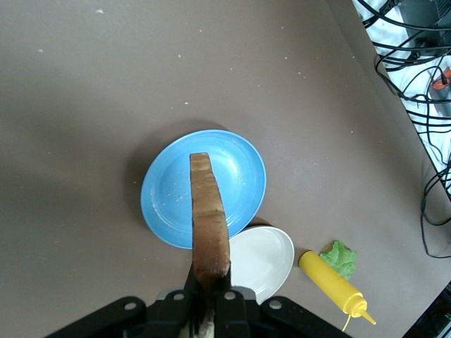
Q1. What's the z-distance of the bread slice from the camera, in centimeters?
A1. 14.5cm

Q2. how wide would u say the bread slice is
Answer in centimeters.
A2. 1.7cm

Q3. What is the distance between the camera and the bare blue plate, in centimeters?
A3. 40.8cm

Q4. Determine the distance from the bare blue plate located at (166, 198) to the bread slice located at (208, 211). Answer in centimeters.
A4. 27.6cm

